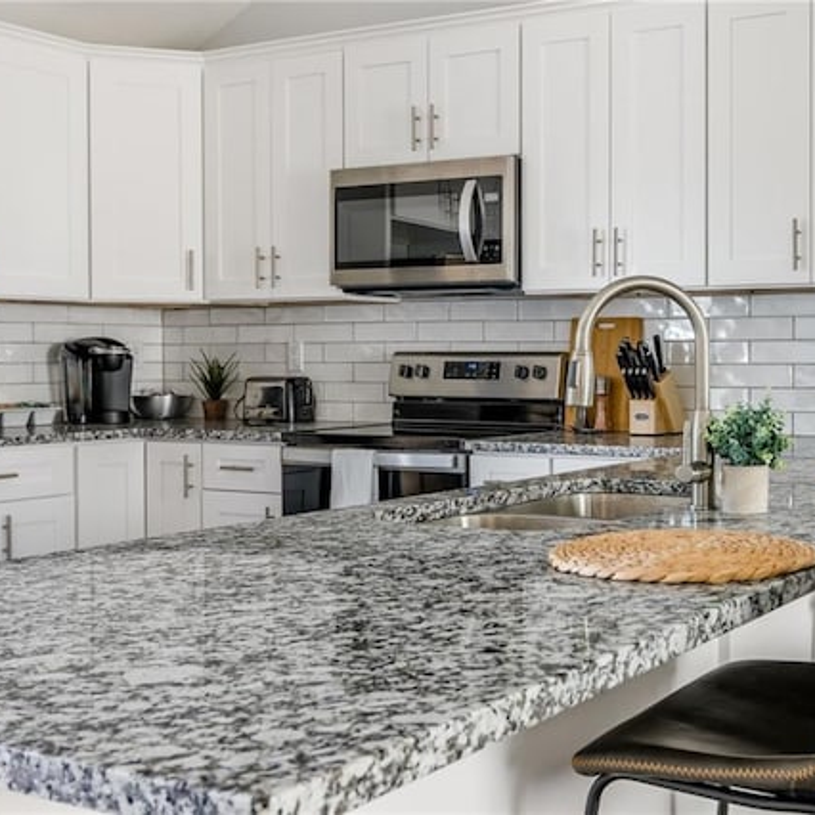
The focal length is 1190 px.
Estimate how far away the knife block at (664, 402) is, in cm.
405.1
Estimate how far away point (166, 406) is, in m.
4.996
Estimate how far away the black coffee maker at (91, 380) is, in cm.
473.8
